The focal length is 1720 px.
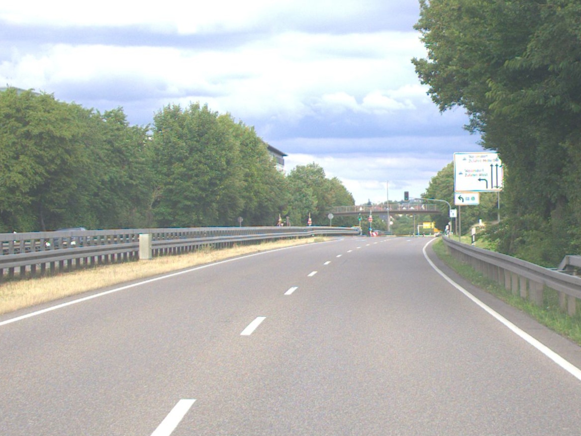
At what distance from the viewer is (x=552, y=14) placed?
33119 millimetres

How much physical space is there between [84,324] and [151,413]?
10.8m

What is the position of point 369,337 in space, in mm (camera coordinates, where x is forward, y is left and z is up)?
(21460, -979, -1484)

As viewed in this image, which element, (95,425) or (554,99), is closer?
(95,425)

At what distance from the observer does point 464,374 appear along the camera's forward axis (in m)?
16.4

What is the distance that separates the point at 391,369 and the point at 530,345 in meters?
3.54

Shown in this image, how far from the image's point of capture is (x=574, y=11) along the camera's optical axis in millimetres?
28078

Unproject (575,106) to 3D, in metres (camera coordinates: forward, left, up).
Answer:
(38.06, -6.33, 2.46)

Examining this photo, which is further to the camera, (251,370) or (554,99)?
(554,99)

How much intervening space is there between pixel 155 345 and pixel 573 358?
4.79 m

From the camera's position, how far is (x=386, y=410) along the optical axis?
1339 cm

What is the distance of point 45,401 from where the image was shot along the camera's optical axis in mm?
14112

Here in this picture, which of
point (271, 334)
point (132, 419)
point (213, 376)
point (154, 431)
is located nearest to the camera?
point (154, 431)

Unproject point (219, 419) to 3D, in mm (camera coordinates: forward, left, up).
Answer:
(12885, 527, -1495)

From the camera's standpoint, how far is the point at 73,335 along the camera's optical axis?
21.4 meters

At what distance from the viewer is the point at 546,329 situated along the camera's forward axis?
22898 millimetres

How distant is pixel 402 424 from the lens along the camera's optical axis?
41.1ft

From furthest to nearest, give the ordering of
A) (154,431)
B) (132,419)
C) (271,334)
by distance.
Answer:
(271,334)
(132,419)
(154,431)

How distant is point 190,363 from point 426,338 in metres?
4.55

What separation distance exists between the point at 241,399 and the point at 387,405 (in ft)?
4.02

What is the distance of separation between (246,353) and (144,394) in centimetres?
445

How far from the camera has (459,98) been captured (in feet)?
172

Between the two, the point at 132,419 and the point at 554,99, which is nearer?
the point at 132,419
